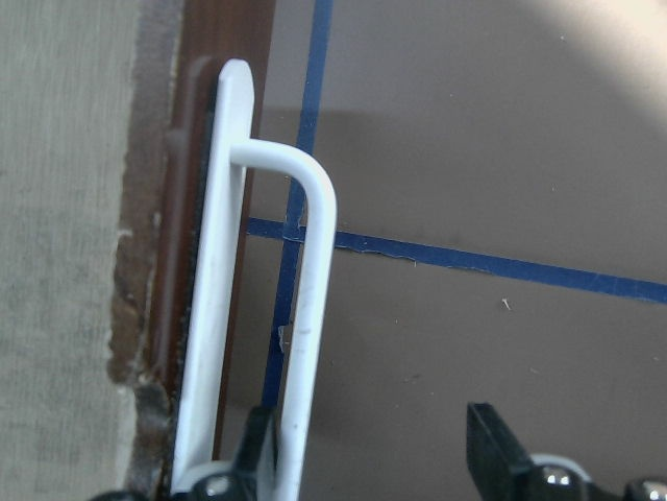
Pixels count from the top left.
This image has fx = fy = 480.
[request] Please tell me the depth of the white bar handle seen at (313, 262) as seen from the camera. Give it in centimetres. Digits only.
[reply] 13.1
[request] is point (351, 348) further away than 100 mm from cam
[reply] yes
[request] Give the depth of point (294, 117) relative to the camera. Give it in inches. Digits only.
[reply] 10.7
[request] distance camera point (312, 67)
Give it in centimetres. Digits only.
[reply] 26.9
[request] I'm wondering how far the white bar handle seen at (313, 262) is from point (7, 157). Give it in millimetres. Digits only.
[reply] 124
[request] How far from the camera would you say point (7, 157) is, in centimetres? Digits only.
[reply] 17.3
